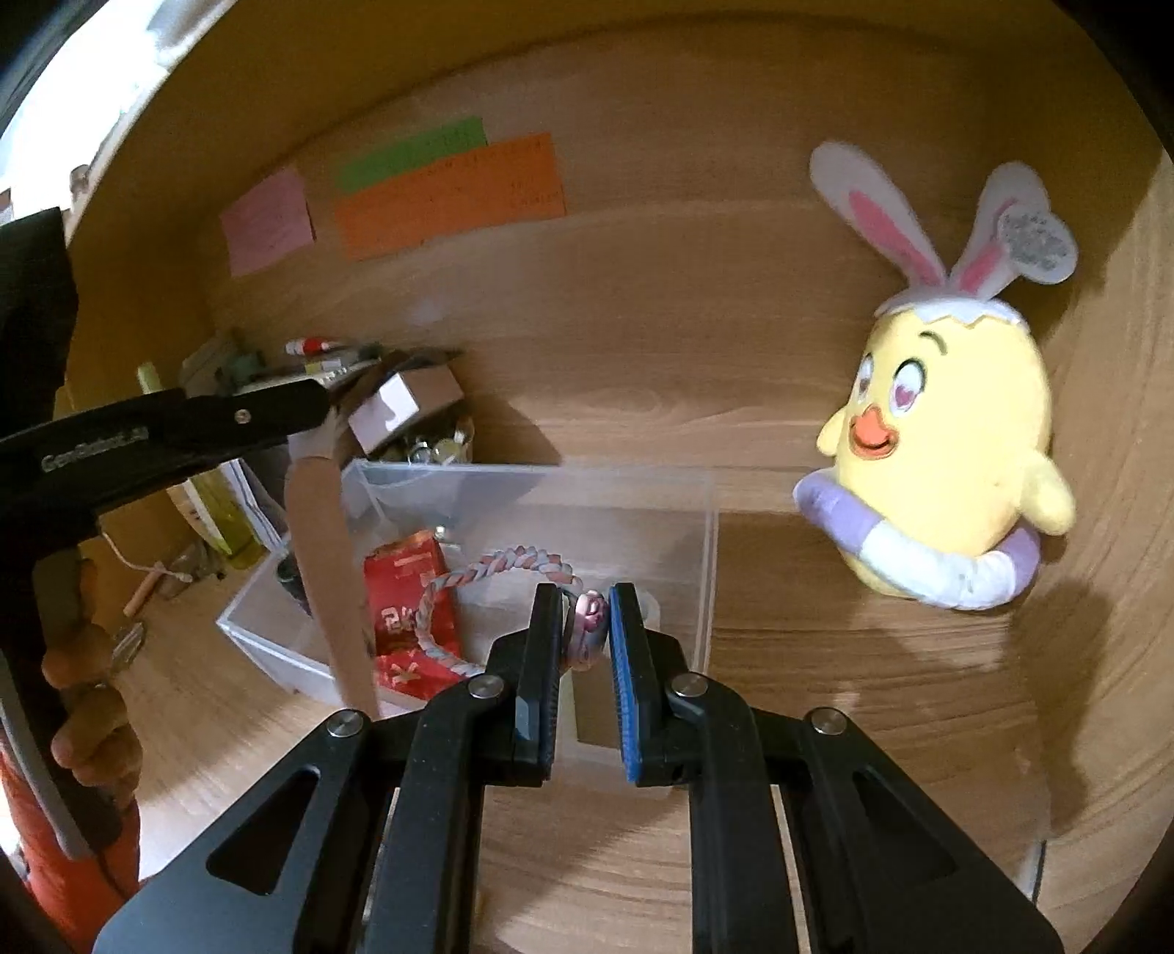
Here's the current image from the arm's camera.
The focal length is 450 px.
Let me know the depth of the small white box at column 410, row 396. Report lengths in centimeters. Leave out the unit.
31.7
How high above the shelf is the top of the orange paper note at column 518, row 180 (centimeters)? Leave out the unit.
26.6
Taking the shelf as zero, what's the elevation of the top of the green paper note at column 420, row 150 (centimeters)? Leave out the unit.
30.1
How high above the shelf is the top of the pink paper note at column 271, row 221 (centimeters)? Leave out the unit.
32.2
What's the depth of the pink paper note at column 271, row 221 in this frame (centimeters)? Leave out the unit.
31.4
